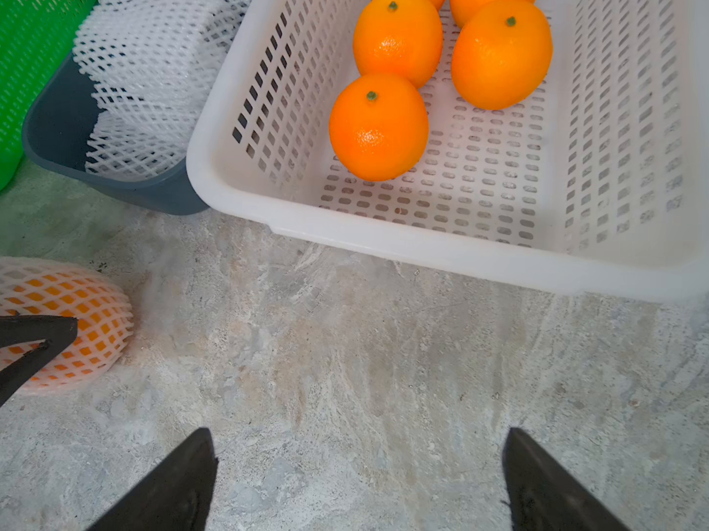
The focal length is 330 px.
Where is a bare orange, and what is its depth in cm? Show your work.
Pixel: (503, 48)
Edges: (467, 23), (538, 86)
Size in the image = sqrt((538 - 467)**2 + (86 - 23)**2) = 95 px
Physical size ~ 7.1 cm
Depth = focal length * physical size / size in the image = 330 * 7.1 / 95 = 24.7 cm
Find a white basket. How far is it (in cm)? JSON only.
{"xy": [569, 193], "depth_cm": 24.3}
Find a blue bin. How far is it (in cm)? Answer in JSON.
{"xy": [62, 113], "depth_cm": 28.6}
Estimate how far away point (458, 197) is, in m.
0.268
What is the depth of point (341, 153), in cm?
25.0
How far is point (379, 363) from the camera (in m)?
0.239
